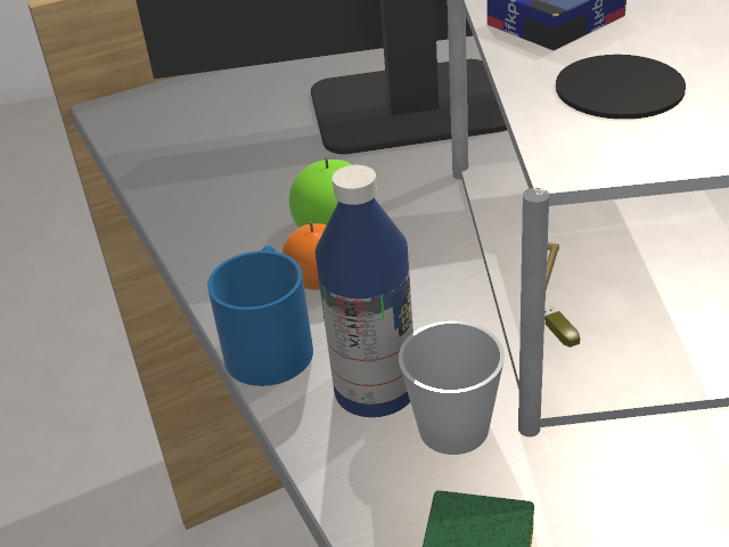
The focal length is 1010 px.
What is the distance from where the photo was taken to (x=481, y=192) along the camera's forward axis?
100.8cm

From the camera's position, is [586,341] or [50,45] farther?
[50,45]

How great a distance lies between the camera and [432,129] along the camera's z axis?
1113 millimetres

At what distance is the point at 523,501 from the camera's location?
67.8cm

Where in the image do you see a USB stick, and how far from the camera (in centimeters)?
(560,327), 82.4 centimeters

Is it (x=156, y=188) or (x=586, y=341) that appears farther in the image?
(x=156, y=188)

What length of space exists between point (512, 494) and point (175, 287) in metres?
0.39

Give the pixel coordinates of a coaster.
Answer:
[620, 87]

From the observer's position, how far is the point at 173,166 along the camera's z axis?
43.74 inches

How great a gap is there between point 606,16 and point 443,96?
0.37m

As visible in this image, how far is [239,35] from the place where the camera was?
3.569ft

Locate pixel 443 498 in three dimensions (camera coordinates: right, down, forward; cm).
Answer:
(5.4, 15.3, 68.6)

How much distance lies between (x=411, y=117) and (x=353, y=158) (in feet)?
0.30

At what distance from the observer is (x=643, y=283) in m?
0.88

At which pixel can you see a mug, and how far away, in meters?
(267, 329), 0.792 meters

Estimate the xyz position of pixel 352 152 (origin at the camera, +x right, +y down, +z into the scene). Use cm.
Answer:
(-1.3, -13.2, 110.1)

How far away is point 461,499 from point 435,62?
0.58 m

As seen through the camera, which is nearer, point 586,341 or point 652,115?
point 652,115

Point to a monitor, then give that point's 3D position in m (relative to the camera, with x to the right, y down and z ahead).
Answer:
(328,30), at (-0.039, -0.264, 1.099)

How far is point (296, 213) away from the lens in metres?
0.94

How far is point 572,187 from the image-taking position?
63.9cm
